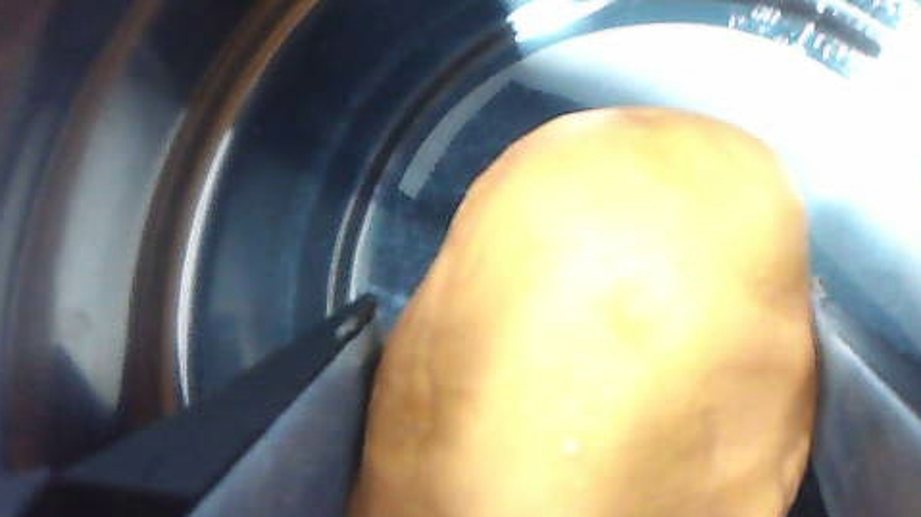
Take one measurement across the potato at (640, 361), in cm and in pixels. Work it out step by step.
Physical span: about 6.0 cm
Opposite edges: (381, 361), (816, 361)
Apparent span = 816 - 381 = 435 px
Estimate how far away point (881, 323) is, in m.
0.183
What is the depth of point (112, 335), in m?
0.136
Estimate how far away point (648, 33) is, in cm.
19.8
